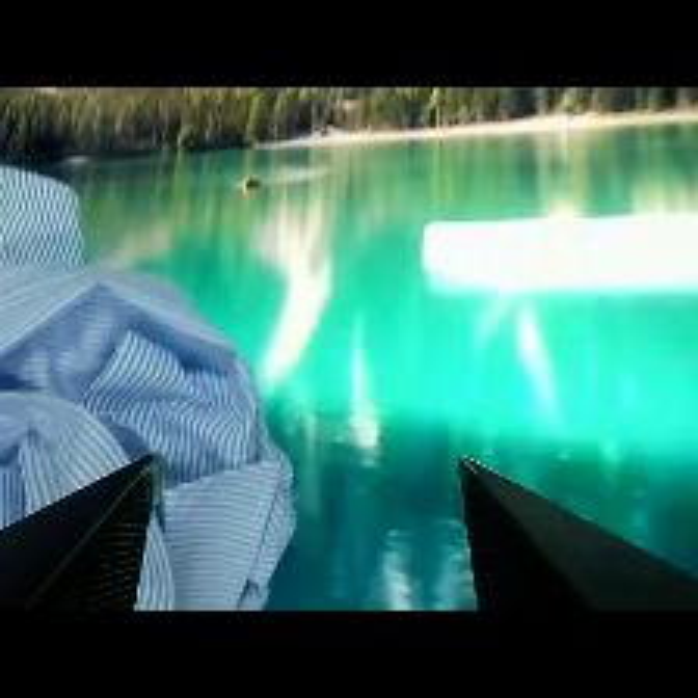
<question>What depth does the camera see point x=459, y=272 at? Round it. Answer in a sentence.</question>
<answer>The depth at point x=459, y=272 is 43 centimeters.</answer>
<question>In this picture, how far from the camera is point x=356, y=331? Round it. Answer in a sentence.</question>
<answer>Judging by eye, point x=356, y=331 is 44 centimeters from the camera.</answer>
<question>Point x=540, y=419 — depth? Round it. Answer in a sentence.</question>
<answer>In this image, the depth of point x=540, y=419 is roughly 40 centimeters.</answer>
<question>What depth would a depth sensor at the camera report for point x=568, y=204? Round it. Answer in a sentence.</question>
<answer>The range from the camera to point x=568, y=204 is 41 centimeters.</answer>
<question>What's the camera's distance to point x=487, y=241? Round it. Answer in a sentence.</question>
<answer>The estimated depth of point x=487, y=241 from the camera is 42 centimeters.</answer>
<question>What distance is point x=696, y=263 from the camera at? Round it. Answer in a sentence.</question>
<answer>The distance between the lens and point x=696, y=263 is 39 centimeters.</answer>
